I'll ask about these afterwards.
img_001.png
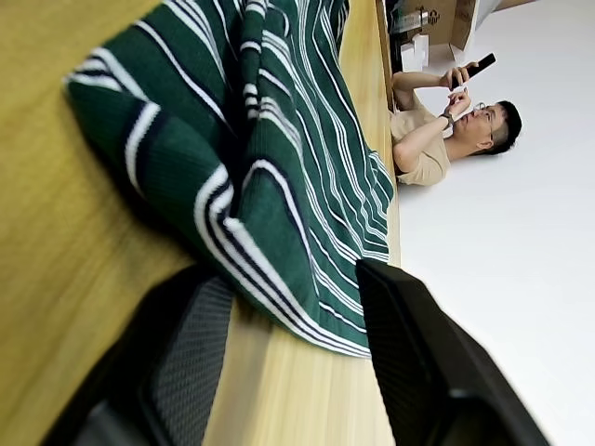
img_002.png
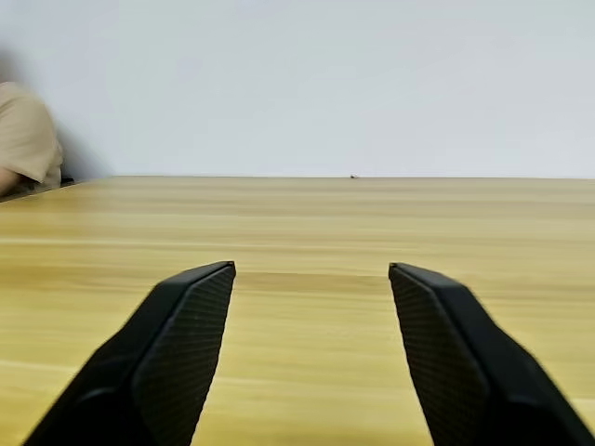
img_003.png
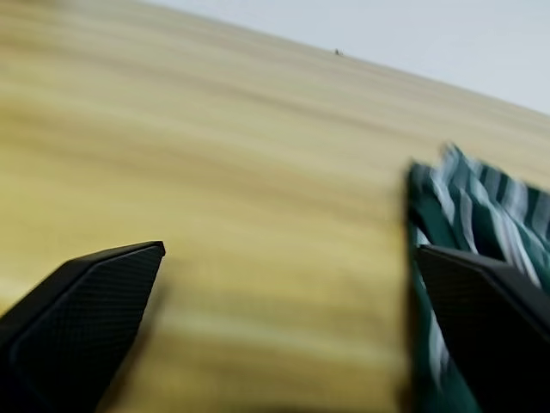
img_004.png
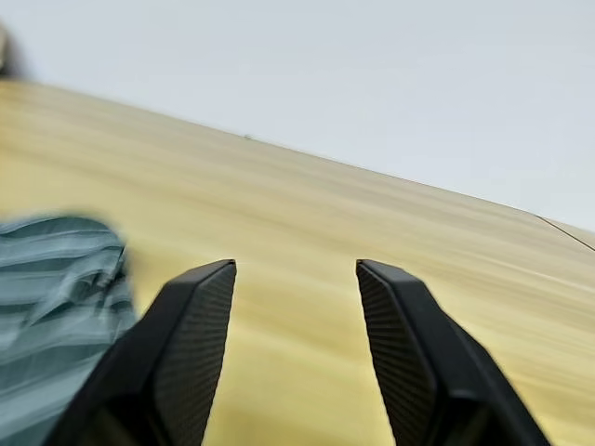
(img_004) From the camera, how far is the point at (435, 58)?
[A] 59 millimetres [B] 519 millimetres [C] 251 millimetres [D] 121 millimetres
B
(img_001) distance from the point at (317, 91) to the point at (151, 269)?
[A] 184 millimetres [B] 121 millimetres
A
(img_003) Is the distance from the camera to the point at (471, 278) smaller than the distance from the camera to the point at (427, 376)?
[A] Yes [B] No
A
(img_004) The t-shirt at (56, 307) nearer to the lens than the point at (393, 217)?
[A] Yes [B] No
A
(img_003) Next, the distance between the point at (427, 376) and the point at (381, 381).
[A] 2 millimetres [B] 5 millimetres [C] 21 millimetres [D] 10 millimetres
C
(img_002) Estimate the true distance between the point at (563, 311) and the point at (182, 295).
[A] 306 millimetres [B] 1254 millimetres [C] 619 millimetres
A
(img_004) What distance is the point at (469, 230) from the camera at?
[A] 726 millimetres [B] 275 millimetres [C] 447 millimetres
C
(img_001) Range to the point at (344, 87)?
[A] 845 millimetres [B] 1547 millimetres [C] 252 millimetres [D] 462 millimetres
C
